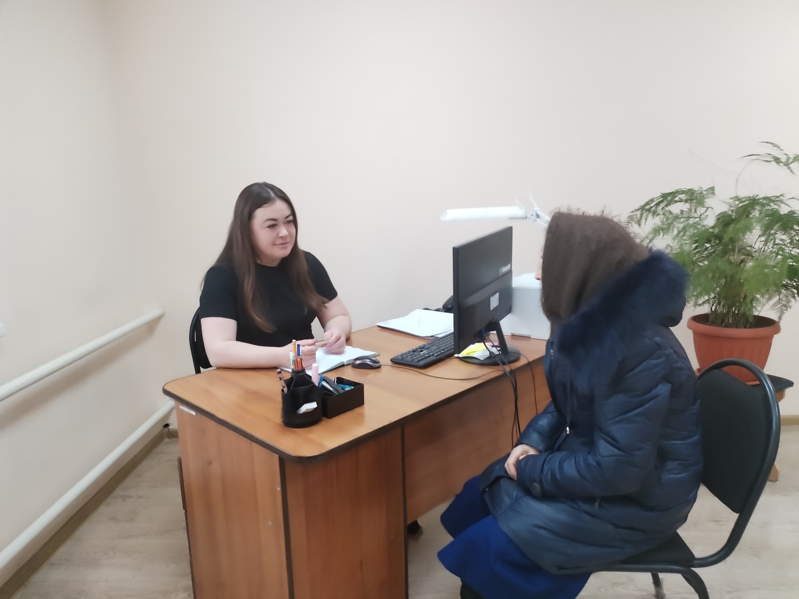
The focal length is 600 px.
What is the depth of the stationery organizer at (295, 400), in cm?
146.3
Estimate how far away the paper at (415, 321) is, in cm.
234.9
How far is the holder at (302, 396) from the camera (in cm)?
146.3
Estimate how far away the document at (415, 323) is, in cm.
234.9
